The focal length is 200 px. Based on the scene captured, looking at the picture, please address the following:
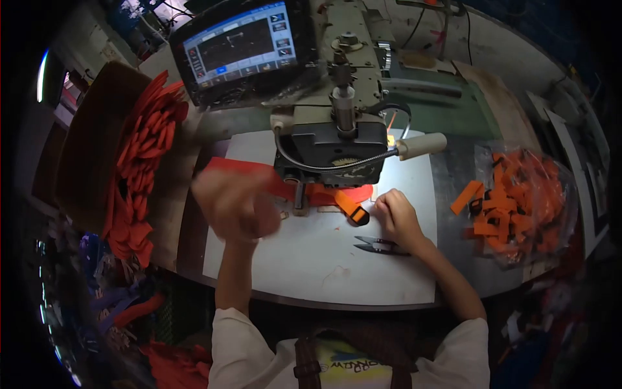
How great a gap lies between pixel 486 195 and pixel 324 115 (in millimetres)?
429

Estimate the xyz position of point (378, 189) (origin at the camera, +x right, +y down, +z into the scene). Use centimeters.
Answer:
(12.8, -1.4, 41.4)

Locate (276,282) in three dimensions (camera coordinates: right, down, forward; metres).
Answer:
(-0.089, 0.180, 0.383)

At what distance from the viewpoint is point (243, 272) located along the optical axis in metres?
0.262

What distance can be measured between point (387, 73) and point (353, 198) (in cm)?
37.4

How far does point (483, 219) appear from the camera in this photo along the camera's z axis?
0.332 metres

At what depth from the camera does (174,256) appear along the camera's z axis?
17.52 inches

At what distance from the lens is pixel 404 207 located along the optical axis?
0.324 meters

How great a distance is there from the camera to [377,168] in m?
0.244

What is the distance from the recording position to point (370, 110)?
20.2 centimetres

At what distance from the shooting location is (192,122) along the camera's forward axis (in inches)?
24.13

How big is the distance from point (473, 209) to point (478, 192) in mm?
47

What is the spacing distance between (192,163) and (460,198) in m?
0.753

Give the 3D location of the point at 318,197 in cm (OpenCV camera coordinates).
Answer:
(-0.1, 0.2, 41.9)

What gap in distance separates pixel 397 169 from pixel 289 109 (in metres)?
0.283

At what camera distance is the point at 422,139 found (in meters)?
0.191

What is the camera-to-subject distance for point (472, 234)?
1.089 feet
